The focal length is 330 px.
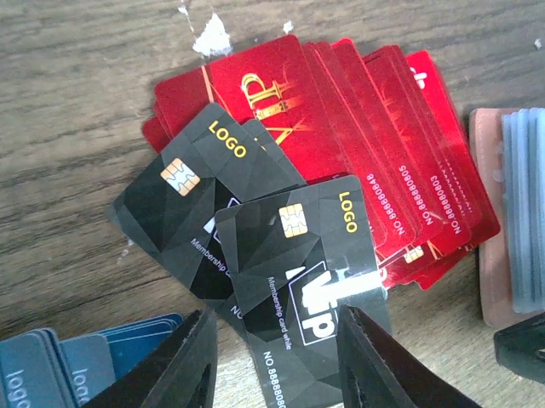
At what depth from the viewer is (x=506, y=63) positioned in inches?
6.78

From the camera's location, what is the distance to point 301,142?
0.397 ft

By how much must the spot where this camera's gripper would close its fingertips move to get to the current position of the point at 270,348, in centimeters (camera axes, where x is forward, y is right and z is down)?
(2.9, -0.3, 1.8)

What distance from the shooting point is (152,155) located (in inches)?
4.59

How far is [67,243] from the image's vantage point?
0.352ft

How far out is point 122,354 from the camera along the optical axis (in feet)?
0.350

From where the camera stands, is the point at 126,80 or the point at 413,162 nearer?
the point at 126,80

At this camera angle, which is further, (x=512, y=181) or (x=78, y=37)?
(x=512, y=181)

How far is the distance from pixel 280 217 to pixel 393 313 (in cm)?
7.1

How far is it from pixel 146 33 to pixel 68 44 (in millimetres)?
26

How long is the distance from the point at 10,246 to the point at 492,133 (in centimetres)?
19.9

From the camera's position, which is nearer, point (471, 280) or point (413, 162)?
point (413, 162)

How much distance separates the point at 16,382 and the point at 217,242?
6.9 centimetres

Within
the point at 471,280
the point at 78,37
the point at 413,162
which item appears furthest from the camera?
the point at 471,280

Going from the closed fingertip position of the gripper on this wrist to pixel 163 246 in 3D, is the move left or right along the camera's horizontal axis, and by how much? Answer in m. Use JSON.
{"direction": "left", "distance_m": 0.039}

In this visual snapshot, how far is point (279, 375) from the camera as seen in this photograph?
0.127m

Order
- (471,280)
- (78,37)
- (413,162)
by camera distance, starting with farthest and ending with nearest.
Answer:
(471,280), (413,162), (78,37)

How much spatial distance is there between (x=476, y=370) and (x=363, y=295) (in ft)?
0.278

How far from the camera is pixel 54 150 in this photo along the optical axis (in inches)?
4.22

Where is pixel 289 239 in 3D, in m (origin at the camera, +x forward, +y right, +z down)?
(0.120, 0.005, 0.012)

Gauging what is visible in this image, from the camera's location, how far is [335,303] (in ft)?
0.410

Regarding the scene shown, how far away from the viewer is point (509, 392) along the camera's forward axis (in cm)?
16.6

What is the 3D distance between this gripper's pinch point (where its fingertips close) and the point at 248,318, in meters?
0.028

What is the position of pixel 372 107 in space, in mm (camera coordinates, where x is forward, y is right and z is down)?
(131, 38, -39)

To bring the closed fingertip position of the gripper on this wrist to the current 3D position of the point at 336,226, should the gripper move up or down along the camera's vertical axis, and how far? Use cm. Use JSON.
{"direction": "up", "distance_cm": 2.7}

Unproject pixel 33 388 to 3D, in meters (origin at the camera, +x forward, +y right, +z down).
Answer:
(0.095, -0.070, 0.052)

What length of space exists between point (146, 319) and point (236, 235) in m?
0.042
